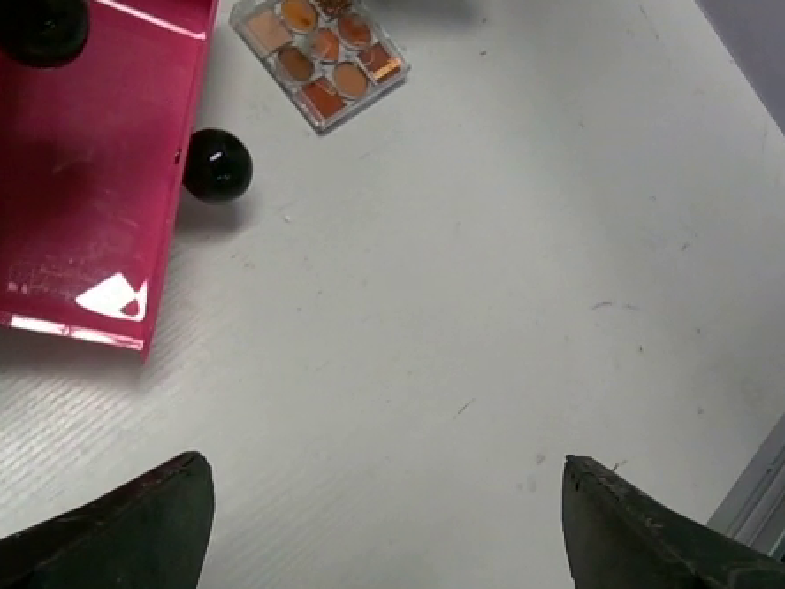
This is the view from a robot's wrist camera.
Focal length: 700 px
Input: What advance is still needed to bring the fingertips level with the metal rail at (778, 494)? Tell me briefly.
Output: About 151mm, forward only.
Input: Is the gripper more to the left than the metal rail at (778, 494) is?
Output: yep
